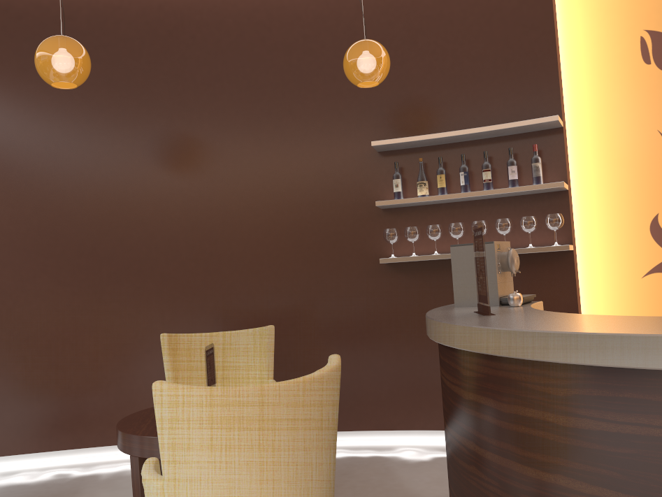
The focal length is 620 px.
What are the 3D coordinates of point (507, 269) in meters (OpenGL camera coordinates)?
(0.94, -0.11, -3.31)

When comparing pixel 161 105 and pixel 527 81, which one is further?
pixel 161 105

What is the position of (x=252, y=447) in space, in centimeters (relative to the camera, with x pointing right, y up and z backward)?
(-25, -64, -200)

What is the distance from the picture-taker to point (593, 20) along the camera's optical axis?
4948 mm

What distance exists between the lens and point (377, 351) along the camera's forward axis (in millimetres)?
4770

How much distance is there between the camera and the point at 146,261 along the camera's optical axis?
194 inches

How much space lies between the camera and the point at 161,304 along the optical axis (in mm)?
4915

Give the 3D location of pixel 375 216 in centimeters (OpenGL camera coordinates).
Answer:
(35, 25, -480)

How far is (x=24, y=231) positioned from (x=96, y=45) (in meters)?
1.59

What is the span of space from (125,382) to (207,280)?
1.02 meters

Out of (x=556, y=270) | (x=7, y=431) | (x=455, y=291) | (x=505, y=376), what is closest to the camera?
(x=505, y=376)

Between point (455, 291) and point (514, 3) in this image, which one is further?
point (514, 3)

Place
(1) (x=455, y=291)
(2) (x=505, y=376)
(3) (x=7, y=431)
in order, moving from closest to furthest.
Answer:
(2) (x=505, y=376), (1) (x=455, y=291), (3) (x=7, y=431)

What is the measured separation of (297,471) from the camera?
6.84 feet

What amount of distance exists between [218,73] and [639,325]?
3920mm

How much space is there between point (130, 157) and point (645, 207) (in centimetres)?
403

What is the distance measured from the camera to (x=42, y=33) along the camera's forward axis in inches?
194

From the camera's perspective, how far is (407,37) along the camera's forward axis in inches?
187

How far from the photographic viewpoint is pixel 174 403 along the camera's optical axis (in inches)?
78.5

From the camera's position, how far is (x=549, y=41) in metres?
4.38

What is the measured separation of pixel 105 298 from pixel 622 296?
4049 mm

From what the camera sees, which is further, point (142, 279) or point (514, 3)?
point (142, 279)

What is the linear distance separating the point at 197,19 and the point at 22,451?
3.64 meters
